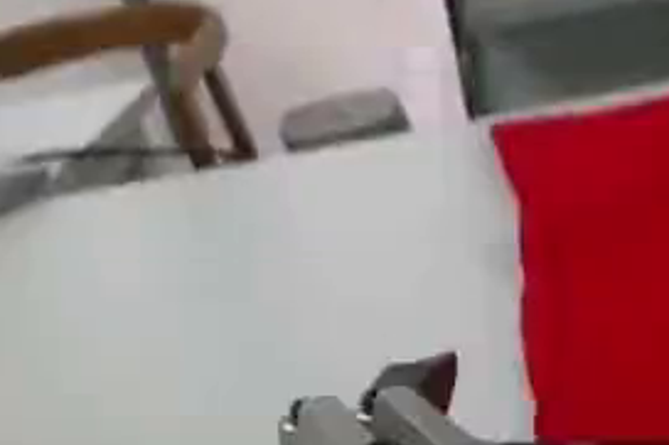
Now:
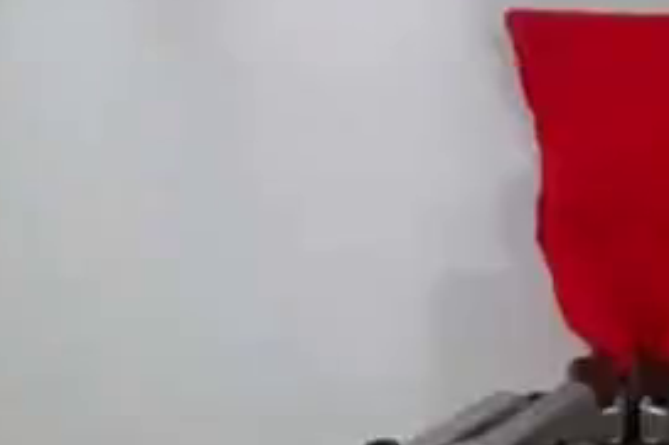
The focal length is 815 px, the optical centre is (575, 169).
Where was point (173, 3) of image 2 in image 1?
[203, 187]
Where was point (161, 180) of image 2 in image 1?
[221, 347]
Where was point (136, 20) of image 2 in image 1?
[182, 214]
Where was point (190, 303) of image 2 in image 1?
[258, 441]
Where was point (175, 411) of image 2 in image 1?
out of view
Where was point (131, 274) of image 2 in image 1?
[209, 425]
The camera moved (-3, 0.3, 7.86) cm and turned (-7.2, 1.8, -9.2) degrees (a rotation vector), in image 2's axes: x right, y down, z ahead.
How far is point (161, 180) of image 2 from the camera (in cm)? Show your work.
Match in image 1: (221, 347)
Lens distortion: small
Without the rotation = (221, 347) rotated by (7.2, -1.8, 9.2) degrees = (180, 184)
Parallax in x = 180 − 161 = 19 px
Pixels from centre = 180 − 575 = -395 px
Depth = (focal length × move right − pixels from centre × move ahead) ÷ parallax = (815 × (-3) − (-395) × 7.86) ÷ 19 = (-2445 − (-3104.7)) ÷ 19 = 659.7 ÷ 19 = 34.7 cm
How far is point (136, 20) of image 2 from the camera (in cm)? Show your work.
Match in image 1: (182, 214)
Lens distortion: small
Without the rotation = (182, 214) rotated by (7.2, -1.8, 9.2) degrees = (154, 45)
Parallax in y = 45 − 20 = 25 px
Pixels from centre = 45 − 169 = -124 px
Depth = (focal length × move down − pixels from centre × move ahead) ÷ parallax = (815 × 0.3 − (-124) × 7.86) ÷ 25 = (244.5 − (-974.64)) ÷ 25 = 1219.14 ÷ 25 = 48.8 cm
